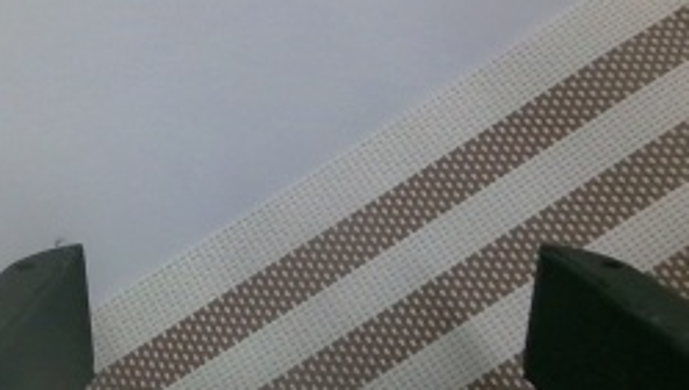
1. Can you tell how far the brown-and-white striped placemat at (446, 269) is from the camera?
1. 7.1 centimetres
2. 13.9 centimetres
2
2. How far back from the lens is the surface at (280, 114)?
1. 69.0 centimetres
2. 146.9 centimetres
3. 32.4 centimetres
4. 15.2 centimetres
4
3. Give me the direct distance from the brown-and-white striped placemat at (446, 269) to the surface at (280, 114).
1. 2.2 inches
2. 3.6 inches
1
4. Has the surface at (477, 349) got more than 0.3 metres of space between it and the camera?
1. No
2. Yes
1
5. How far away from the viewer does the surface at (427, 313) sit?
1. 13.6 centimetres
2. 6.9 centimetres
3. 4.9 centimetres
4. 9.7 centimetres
1
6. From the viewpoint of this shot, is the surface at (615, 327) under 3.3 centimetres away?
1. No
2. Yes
1
